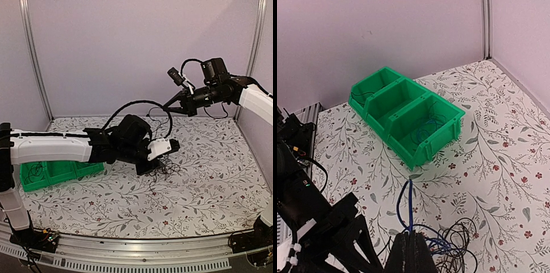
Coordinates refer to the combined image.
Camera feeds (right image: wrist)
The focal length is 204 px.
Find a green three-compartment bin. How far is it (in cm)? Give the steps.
Position in the image: (385, 96)
Endpoints: (379, 137), (428, 89)
Size in pixels = √((428 - 379)² + (137 - 89)²) = 69 px
Actual size ≈ 18.7 cm
Depth = focal length × actual size / size in pixels = 204 × 18.7 / 69 = 55.3 cm
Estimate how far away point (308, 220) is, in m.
0.180
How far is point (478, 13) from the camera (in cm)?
64.5
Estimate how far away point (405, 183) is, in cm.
46.7
